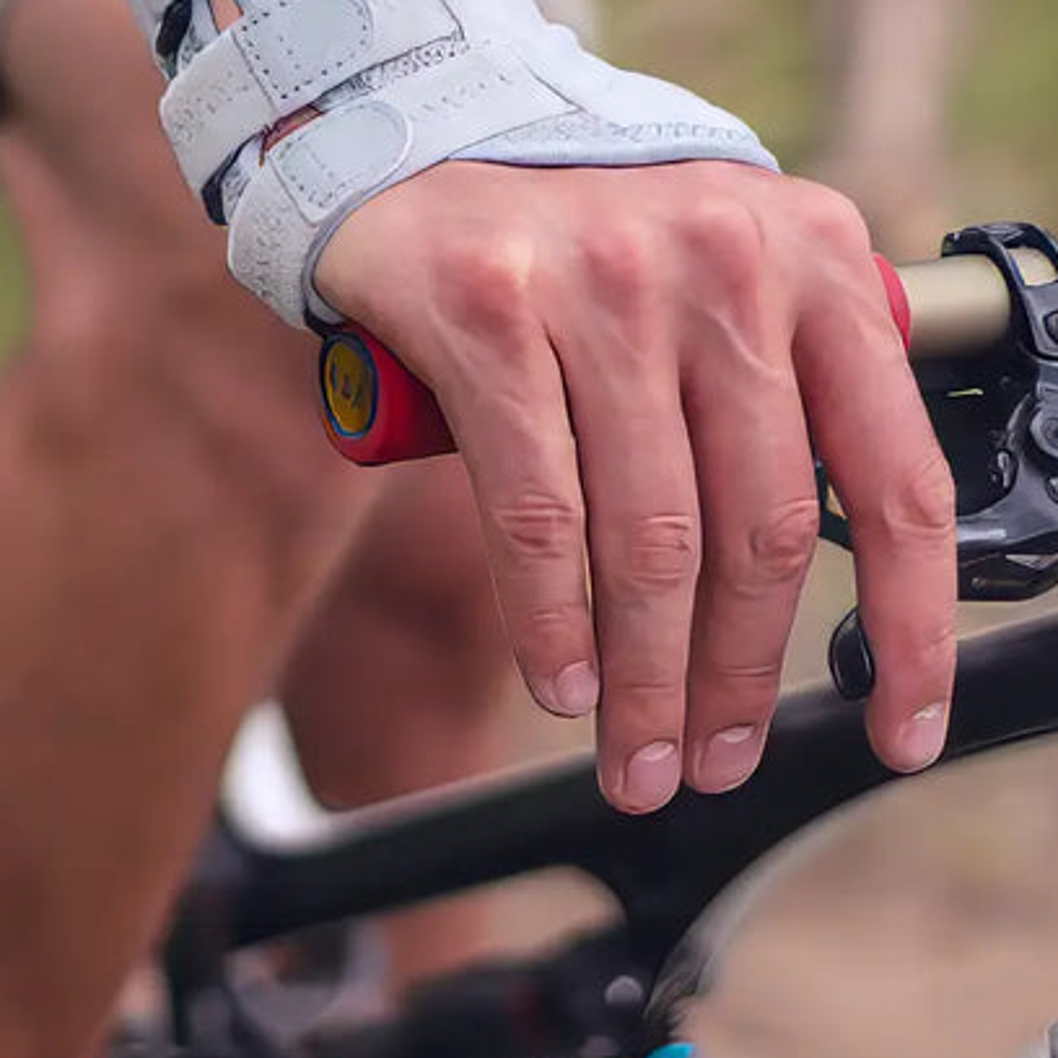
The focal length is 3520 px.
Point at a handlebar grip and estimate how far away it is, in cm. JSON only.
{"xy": [411, 411], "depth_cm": 69.8}
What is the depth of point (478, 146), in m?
0.70
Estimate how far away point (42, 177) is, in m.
1.12
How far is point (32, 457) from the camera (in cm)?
108.5
